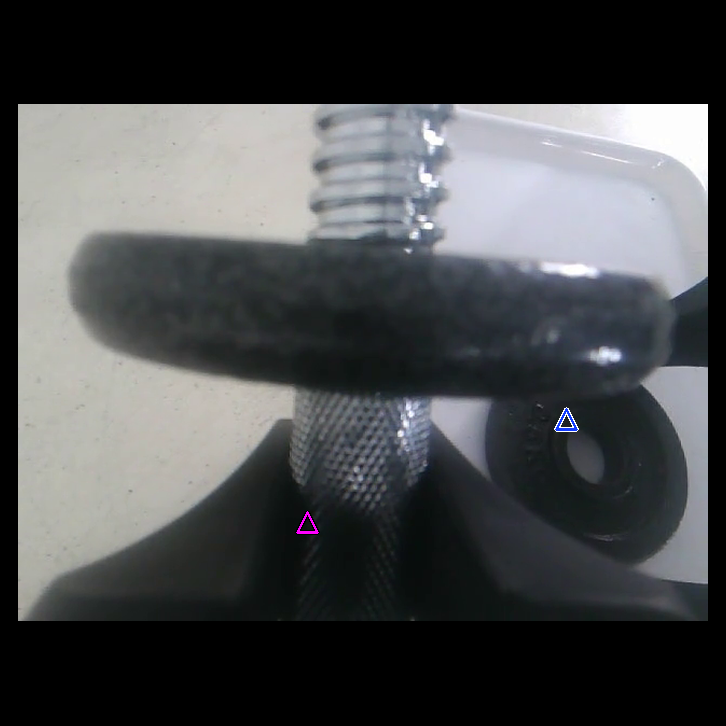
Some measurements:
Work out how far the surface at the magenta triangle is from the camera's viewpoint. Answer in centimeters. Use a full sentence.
The distance between the camera and the surface at the magenta triangle comes out to 8.8 centimetres.
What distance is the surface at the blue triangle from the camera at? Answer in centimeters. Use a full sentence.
In camera coordinates, the surface at the blue triangle has a depth of 23.1 centimetres.
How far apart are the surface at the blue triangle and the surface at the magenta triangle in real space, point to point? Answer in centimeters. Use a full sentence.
The segment joining the surface at the blue triangle and the surface at the magenta triangle has a length of 17.4 centimetres.
